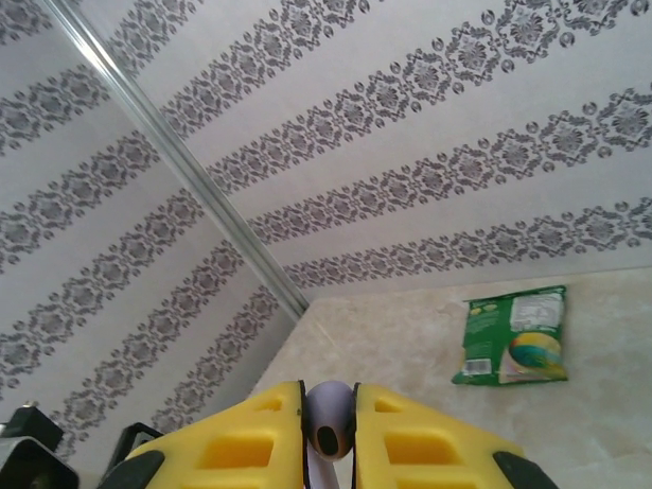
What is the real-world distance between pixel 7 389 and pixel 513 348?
70.1 cm

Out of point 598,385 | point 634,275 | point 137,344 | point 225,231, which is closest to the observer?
point 598,385

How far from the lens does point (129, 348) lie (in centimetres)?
72.2

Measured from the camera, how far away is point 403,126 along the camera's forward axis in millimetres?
573

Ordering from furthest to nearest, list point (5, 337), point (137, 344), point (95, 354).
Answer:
point (137, 344) > point (95, 354) > point (5, 337)

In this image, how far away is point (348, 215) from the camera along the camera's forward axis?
0.736m

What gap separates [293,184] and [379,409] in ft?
2.266

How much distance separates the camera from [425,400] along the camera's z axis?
0.559 m

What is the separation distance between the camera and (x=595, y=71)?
1.392 feet

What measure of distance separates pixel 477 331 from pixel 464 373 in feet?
0.220

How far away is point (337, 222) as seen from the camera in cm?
75.8

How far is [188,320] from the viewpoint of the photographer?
0.805m

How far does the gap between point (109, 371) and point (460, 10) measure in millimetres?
732

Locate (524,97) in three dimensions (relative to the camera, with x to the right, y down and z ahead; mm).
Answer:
(226, -168, 473)

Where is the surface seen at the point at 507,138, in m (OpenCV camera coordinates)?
(0.224, -0.131, 0.512)

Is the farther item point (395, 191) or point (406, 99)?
point (395, 191)

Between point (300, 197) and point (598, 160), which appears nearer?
point (598, 160)

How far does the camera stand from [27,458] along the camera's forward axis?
5.92 inches

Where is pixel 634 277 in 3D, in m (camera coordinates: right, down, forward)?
(0.394, 0.042, 0.523)

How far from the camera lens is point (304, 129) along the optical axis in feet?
2.164

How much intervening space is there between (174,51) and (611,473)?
79.6 cm

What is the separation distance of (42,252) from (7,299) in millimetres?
83

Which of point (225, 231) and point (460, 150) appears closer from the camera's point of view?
point (460, 150)
